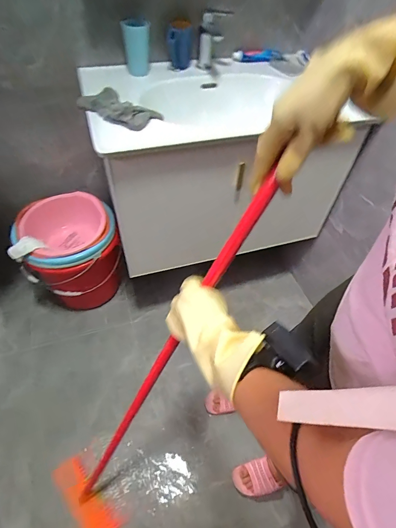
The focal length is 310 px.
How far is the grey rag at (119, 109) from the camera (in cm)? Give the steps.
Edges: (77, 100), (163, 119)
Real size ≈ 22.5 cm
Apparent size = √((163 - 77)² + (119 - 100)²) = 88 px
Distance = focal length · real size / apparent size = 310 · 22.5 / 88 = 79.3 cm
